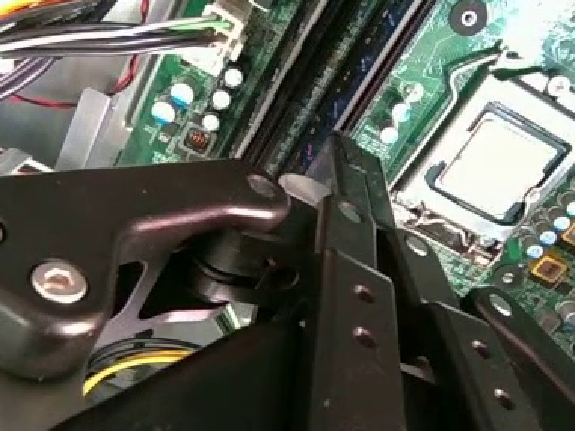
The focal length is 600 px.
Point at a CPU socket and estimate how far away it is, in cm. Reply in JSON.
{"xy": [507, 142], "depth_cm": 20.4}
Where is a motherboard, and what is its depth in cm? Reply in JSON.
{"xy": [554, 62], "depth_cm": 19.5}
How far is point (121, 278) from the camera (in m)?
0.099
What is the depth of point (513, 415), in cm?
8.3
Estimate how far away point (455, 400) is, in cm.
8.6
